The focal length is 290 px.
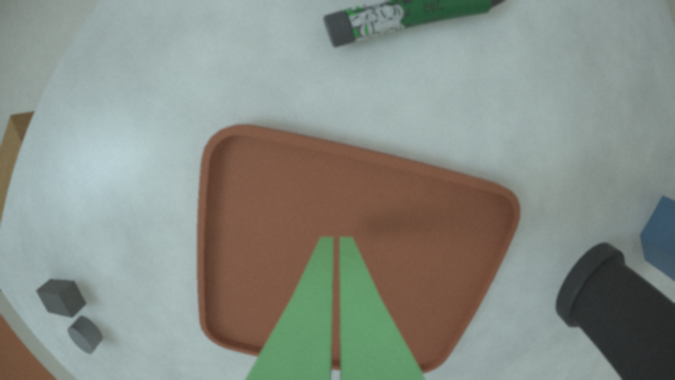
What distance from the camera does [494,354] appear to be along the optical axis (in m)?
0.218

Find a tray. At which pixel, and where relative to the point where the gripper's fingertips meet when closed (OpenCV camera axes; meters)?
(387, 215), offset (0.030, -0.015, 0.016)

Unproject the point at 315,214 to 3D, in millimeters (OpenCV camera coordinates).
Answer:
(-13, 14, 167)

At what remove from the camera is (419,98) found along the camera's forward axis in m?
0.151

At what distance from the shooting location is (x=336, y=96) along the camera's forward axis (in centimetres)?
15.0

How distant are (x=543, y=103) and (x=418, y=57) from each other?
94 mm

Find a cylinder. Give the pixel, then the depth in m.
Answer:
(84, 335), 0.186 m

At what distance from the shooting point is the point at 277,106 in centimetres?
15.1

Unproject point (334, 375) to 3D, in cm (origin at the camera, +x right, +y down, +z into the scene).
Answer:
(-0.2, 16.3, 21.6)

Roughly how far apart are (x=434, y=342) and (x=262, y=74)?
9.07 inches

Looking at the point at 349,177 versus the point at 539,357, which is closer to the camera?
the point at 349,177

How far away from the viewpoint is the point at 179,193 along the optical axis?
6.48 inches

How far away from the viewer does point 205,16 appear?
0.133 m

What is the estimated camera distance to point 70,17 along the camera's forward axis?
0.810 meters

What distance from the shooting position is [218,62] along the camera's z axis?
14.2cm

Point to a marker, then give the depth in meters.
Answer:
(397, 17), 0.122 meters

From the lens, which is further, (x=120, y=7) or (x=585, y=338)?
(x=585, y=338)

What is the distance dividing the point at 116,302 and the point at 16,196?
0.544 ft

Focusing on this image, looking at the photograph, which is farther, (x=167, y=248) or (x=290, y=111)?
(x=167, y=248)

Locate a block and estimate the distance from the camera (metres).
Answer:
(61,297), 0.166 metres

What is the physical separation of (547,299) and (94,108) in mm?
401
